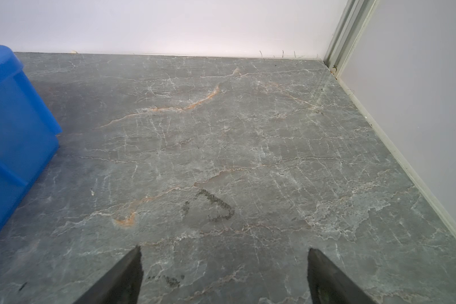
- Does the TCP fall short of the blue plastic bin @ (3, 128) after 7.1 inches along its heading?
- No
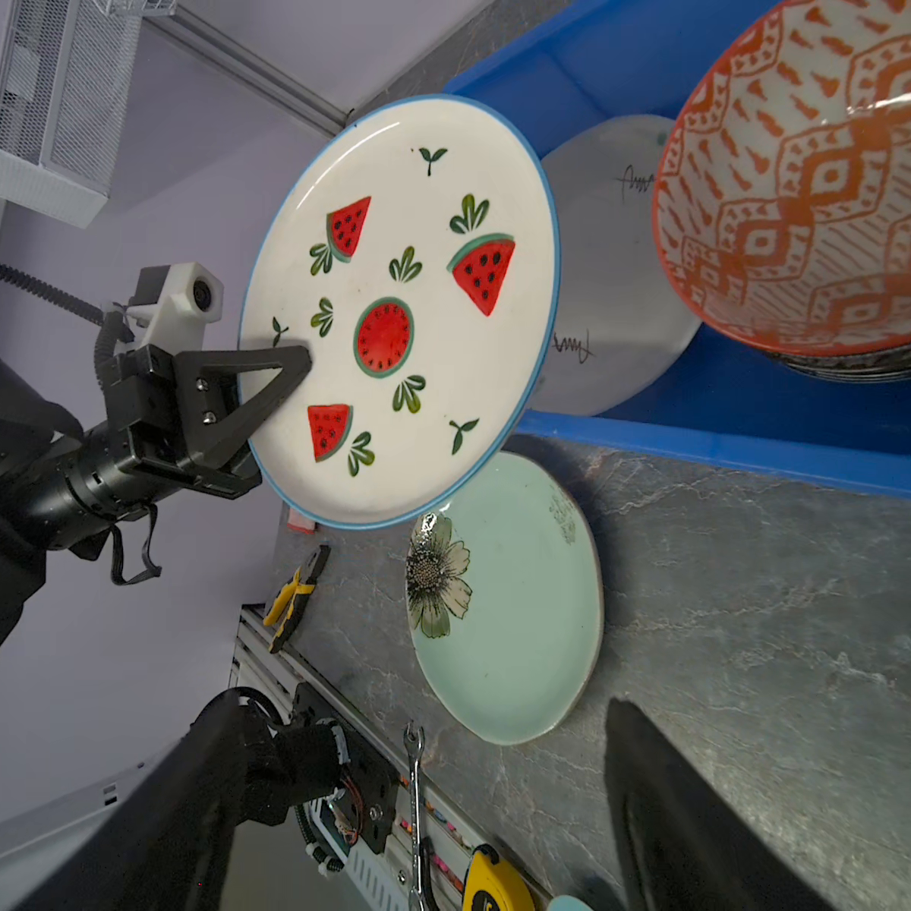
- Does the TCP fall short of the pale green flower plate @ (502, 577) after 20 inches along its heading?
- No
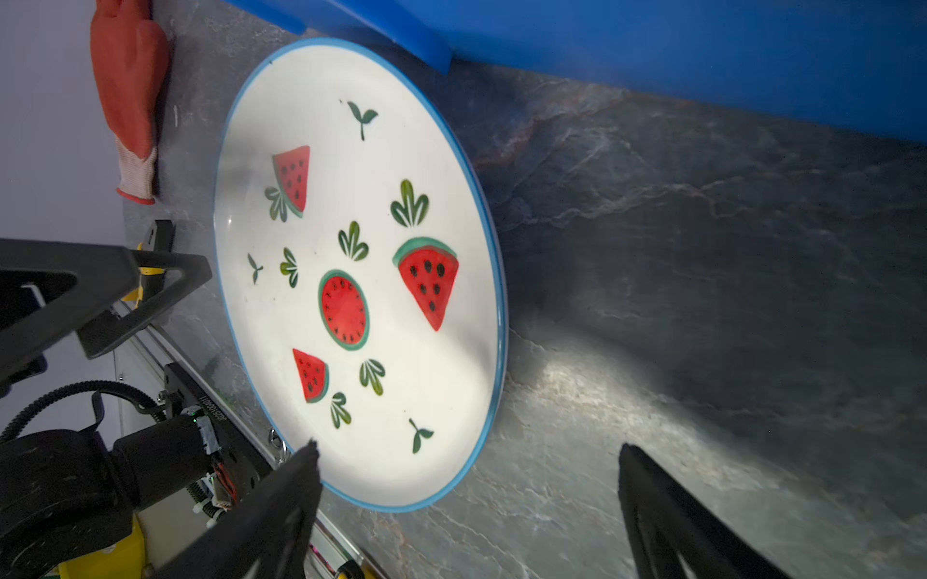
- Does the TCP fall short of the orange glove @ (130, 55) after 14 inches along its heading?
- No
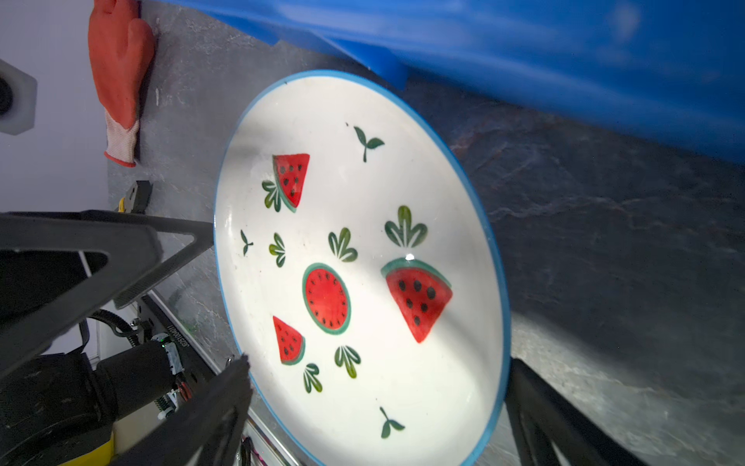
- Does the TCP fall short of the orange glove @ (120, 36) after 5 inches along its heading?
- Yes
